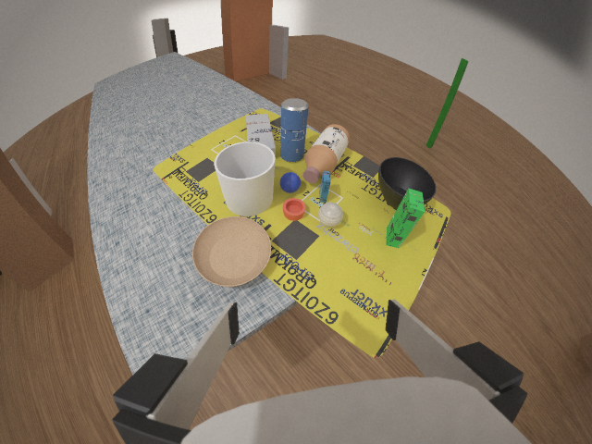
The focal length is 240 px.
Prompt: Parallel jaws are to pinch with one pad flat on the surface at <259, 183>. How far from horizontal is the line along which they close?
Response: 3 deg.

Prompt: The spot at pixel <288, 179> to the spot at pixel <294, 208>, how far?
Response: 5.3 cm.

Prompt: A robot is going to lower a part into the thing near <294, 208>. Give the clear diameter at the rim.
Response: 3.0 cm.

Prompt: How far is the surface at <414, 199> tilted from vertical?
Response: 89 deg.

